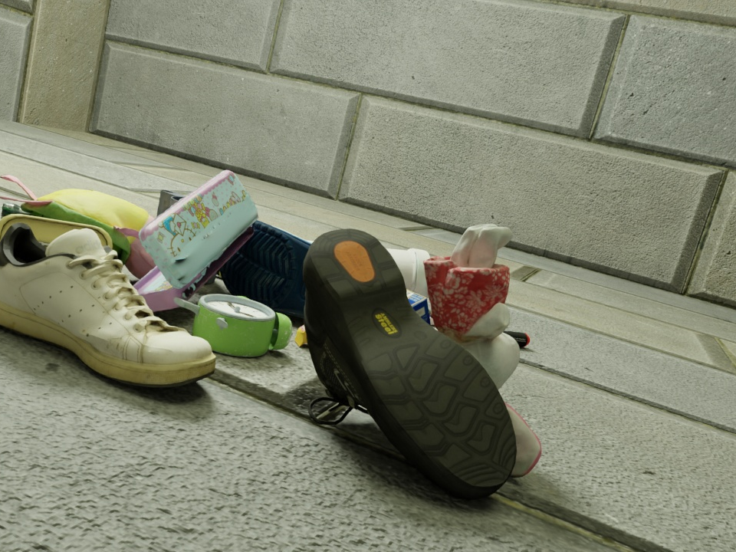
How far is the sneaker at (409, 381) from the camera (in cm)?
57.5
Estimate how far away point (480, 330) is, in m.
0.55
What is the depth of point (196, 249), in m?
0.75
